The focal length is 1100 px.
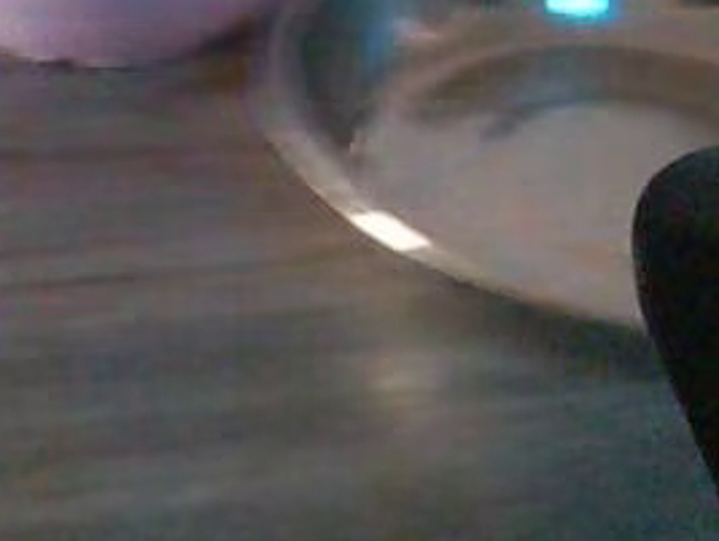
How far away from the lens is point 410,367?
18.0 centimetres

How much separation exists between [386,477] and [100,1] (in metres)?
0.11

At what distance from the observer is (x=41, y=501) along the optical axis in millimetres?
159

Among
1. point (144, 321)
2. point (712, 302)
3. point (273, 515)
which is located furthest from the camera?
point (144, 321)

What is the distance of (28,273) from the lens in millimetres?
195

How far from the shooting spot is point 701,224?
9.4cm

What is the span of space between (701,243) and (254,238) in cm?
12.0

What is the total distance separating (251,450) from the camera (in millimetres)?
168

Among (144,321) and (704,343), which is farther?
(144,321)

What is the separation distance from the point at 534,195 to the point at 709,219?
12.0 centimetres

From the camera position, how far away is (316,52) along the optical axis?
0.713 feet

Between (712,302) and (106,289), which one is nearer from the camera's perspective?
(712,302)

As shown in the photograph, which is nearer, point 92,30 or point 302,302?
point 302,302

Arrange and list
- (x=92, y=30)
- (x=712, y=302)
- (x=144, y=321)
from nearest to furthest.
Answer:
(x=712, y=302)
(x=144, y=321)
(x=92, y=30)

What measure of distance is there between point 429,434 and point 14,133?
11.6 centimetres

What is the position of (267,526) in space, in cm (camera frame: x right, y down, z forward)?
(-1.3, 3.6, 15.8)

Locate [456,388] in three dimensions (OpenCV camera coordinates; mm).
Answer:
(15, 18, 177)

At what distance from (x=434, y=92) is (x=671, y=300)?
13.7 cm

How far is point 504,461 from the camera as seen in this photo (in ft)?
0.55

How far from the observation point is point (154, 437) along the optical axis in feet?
0.55

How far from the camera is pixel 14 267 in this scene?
197mm

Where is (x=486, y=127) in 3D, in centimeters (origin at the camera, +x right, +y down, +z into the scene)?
(2.5, -2.9, 22.6)

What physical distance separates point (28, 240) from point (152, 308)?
3.2 centimetres
